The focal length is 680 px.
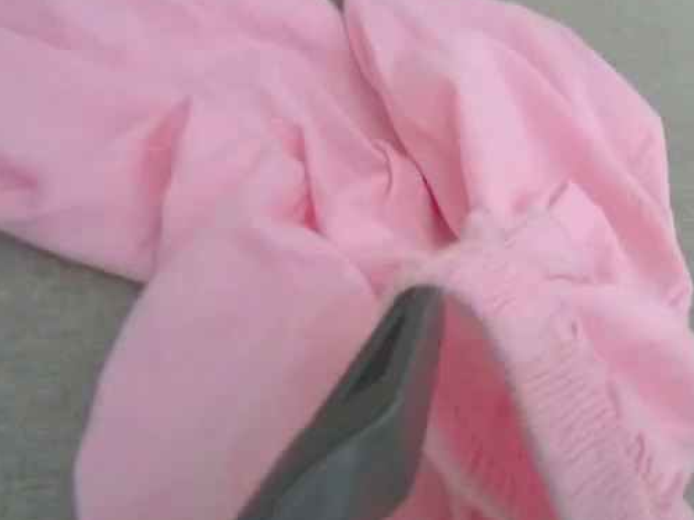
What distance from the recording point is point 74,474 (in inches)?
7.07

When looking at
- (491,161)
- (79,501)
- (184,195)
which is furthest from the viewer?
(491,161)

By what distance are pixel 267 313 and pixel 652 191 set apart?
0.518 ft

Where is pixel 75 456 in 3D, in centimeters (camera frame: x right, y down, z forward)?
(-6.2, 4.6, 18.2)

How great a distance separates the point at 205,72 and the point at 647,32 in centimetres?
26.7

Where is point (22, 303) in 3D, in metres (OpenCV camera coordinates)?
(-0.078, 0.011, 0.195)

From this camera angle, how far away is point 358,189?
21.1 centimetres

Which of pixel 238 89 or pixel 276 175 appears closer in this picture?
pixel 276 175

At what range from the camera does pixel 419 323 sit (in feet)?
0.325

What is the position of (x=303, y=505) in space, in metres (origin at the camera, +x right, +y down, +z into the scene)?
(-0.004, 0.025, 0.074)

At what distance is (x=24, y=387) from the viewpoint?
186 mm

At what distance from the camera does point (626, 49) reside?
13.68 inches

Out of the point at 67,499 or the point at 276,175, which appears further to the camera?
the point at 276,175

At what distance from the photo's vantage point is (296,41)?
0.246 metres

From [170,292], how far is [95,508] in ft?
0.163

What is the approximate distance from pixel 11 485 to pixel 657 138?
0.768 feet

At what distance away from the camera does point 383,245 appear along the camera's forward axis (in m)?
0.196

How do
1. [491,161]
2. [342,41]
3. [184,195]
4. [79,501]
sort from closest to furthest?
[79,501], [184,195], [491,161], [342,41]

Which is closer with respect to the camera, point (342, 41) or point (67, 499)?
point (67, 499)

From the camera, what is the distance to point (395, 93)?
0.234 m

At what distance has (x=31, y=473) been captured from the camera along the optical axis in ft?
0.584

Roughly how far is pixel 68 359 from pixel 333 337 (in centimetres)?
6.8

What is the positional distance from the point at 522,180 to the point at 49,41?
0.143 m
